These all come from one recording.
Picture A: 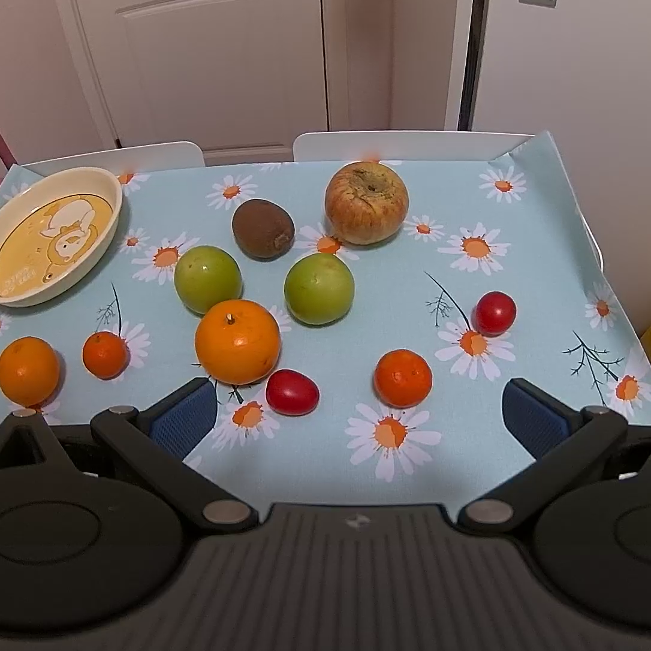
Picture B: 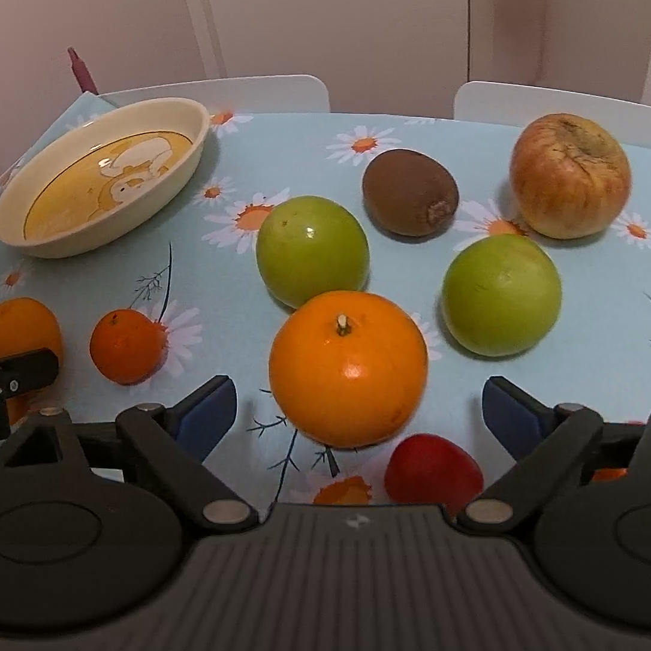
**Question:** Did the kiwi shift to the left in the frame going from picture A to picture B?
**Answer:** no

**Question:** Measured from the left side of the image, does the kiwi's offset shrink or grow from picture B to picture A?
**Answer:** shrink

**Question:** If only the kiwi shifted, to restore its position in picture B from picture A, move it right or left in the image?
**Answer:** right

